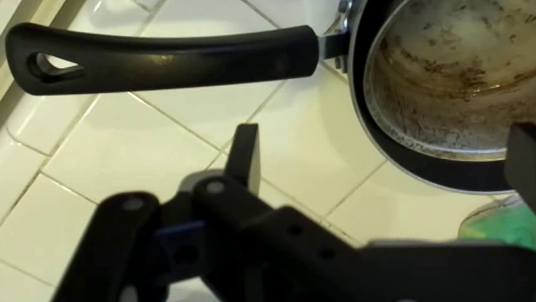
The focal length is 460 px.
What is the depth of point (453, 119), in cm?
34.7
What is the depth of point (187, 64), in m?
0.234
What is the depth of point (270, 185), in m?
0.396
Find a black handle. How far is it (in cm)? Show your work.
Pixel: (121, 63)
Endpoints: (7, 58), (318, 62)
Size in pixels = sqrt((318 - 7)^2 + (62 - 58)^2) = 311 px
Actual size ≈ 15.0 cm
Distance = focal length * actual size / size in pixels = 460 * 15.0 / 311 = 22.2 cm
